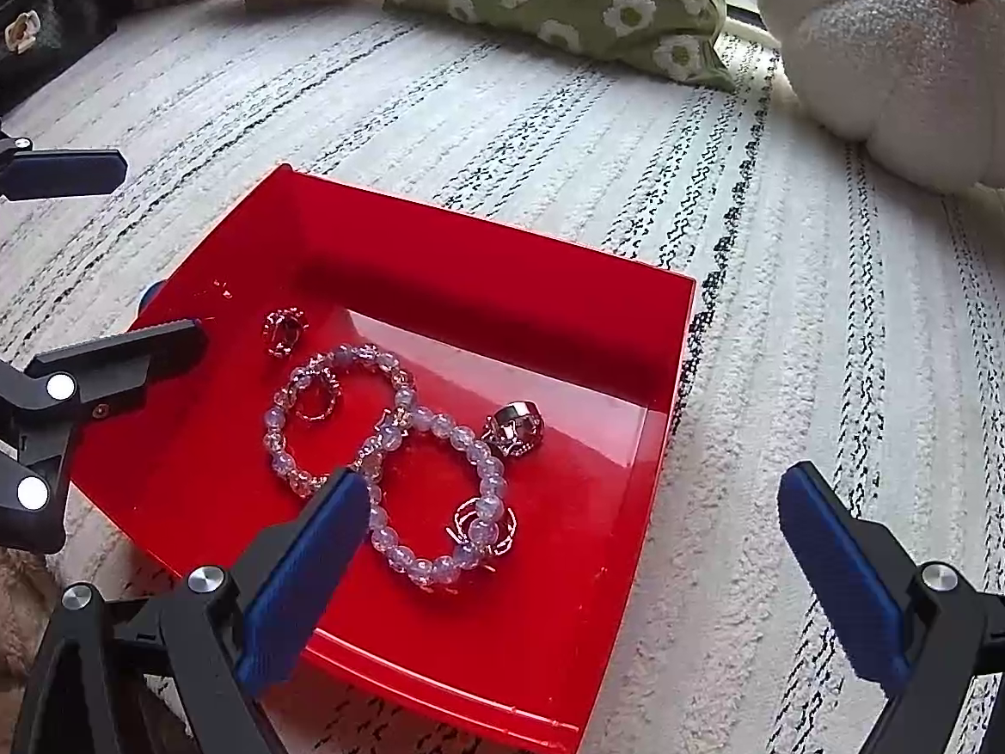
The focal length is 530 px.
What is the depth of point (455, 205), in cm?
30.7
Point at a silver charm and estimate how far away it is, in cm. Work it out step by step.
Location: (518, 426)
Edge pixels: (490, 449), (539, 412)
Span in pixels = sqrt((539 - 490)^2 + (449 - 412)^2) = 61 px
True span: about 2.5 cm
Distance from the camera = focal length * true span / span in pixels = 530 * 2.5 / 61 = 21.7 cm
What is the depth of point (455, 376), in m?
0.231
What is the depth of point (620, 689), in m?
0.157
